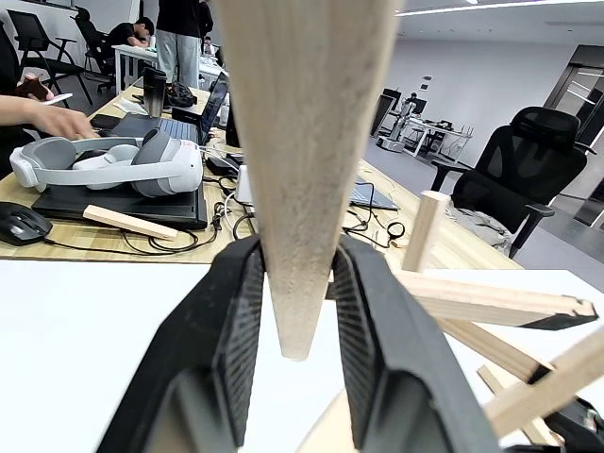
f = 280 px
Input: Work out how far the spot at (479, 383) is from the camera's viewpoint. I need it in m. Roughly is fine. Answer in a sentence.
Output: The distance between the camera and the spot at (479, 383) comes out to 0.40m.
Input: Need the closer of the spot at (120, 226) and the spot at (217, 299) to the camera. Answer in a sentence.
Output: Checking the spot at (120, 226) against the spot at (217, 299), the one with less depth is the spot at (217, 299).
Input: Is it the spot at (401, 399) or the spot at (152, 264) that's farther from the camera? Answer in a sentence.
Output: As for the spot at (401, 399) and the spot at (152, 264), the farther away is the spot at (152, 264).
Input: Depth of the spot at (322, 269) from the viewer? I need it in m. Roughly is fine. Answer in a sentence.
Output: The distance from the camera to the spot at (322, 269) is 0.09m.
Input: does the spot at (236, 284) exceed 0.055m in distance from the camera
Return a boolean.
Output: true
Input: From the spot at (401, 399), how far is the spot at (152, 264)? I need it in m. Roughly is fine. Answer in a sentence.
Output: The distance separating the spot at (401, 399) and the spot at (152, 264) is roughly 0.46m.
